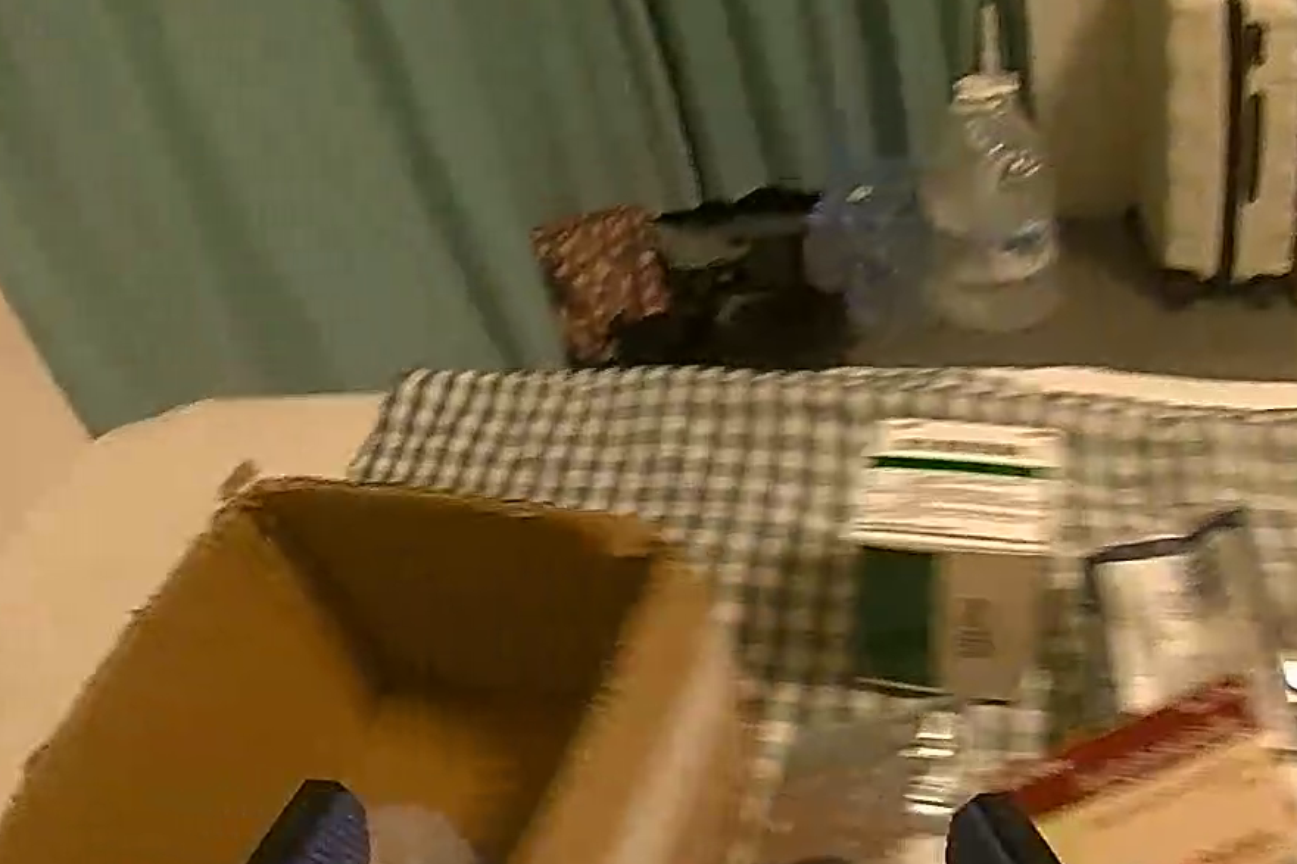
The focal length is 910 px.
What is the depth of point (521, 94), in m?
1.61
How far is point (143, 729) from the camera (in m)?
0.34
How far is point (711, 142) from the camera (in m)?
2.03
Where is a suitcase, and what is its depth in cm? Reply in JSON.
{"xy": [1221, 49], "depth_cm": 113.5}
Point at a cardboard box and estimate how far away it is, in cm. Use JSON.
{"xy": [951, 520], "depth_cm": 32.9}
